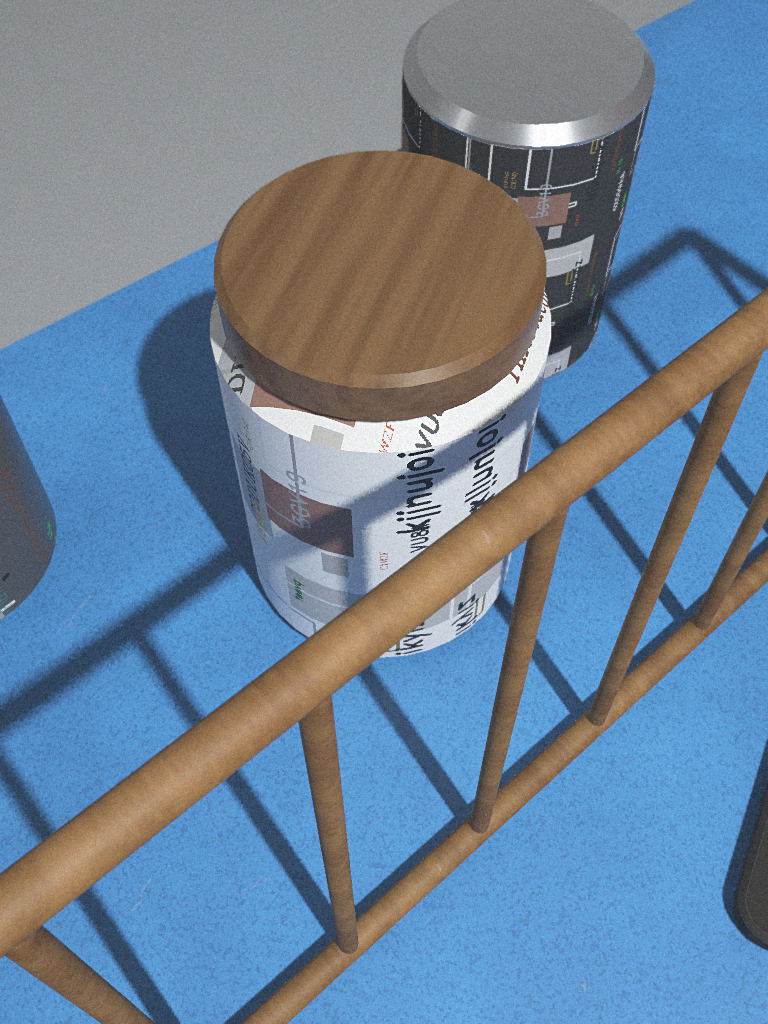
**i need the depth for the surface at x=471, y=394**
About 23.5 cm.

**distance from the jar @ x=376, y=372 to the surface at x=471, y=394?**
About 2.3 cm.

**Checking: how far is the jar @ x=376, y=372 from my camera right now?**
About 22.4 cm.

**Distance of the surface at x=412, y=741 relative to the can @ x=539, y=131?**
About 17.6 cm.

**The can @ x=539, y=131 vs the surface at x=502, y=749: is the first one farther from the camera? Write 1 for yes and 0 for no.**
1

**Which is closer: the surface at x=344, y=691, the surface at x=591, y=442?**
The surface at x=591, y=442.

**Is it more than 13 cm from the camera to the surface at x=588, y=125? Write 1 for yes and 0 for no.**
1

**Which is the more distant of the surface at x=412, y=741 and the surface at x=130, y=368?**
The surface at x=130, y=368.

